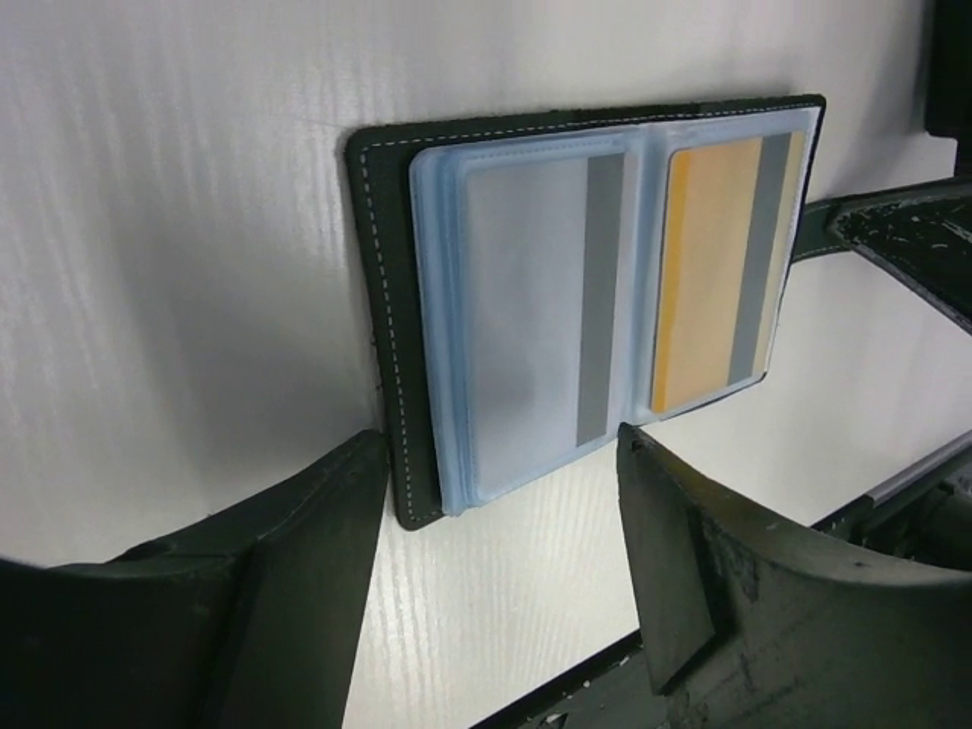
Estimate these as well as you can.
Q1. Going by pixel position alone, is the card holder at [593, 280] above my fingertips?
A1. yes

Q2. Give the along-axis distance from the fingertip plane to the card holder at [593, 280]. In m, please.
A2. about 0.039 metres

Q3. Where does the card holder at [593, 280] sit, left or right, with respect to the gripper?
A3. right

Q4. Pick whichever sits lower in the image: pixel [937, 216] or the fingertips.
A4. the fingertips

